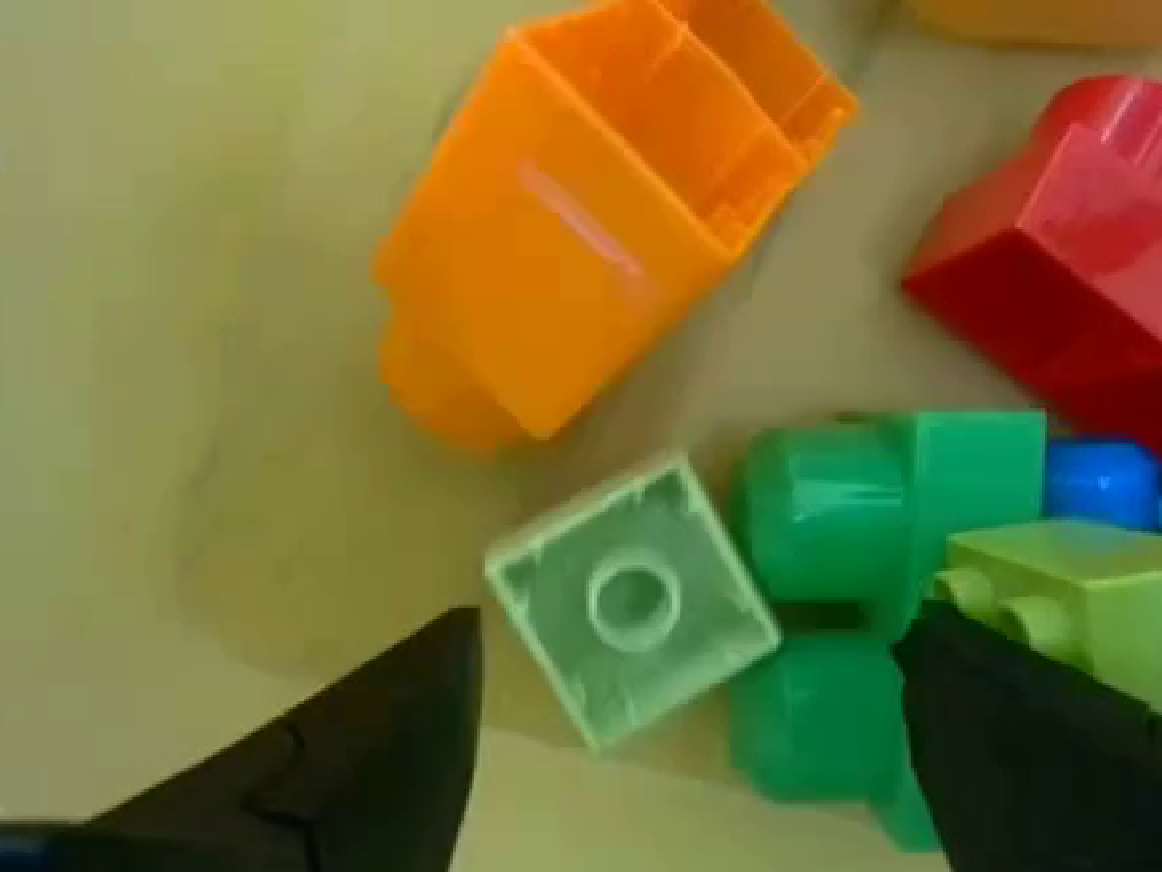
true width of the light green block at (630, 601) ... 3.1 cm
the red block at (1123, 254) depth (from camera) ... 11.7 cm
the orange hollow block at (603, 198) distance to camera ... 8.7 cm
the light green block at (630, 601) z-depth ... 12.3 cm
